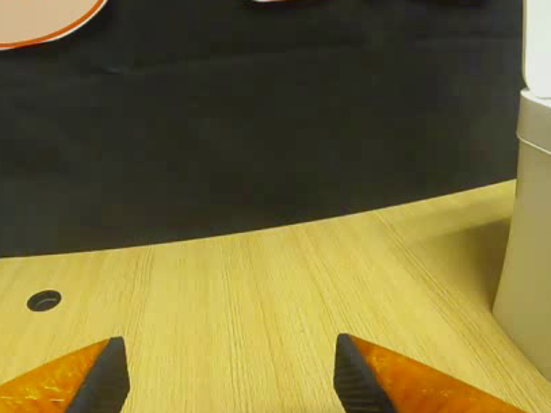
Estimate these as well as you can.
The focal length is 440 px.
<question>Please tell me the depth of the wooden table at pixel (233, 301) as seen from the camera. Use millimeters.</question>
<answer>610</answer>
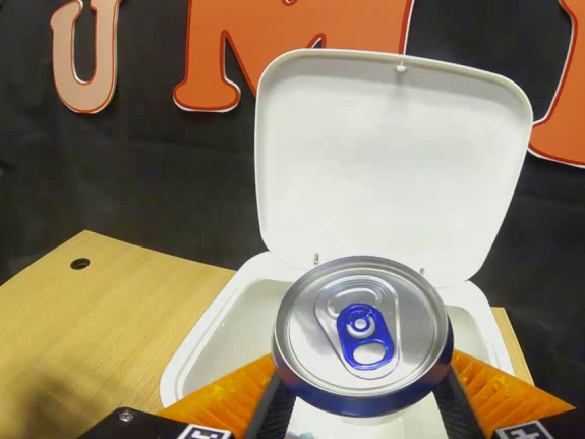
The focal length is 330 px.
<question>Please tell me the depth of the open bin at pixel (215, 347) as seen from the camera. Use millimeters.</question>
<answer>180</answer>
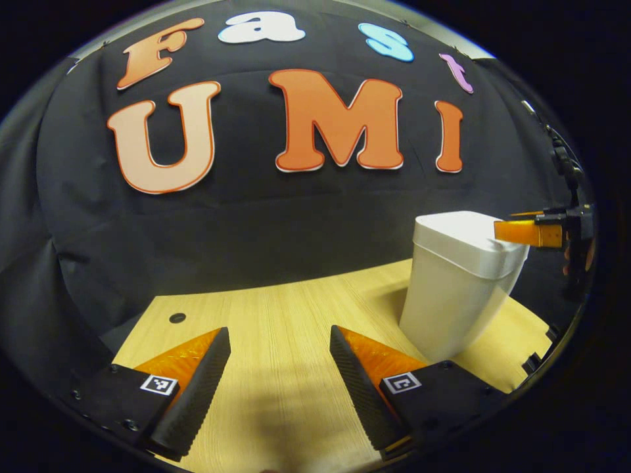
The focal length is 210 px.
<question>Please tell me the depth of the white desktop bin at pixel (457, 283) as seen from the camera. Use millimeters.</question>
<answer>305</answer>
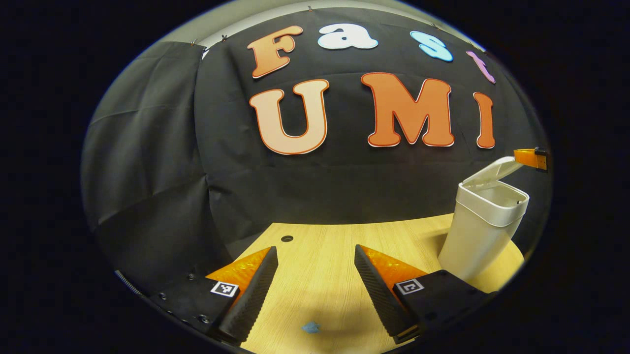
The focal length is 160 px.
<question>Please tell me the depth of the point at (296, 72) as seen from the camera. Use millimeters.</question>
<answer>511</answer>
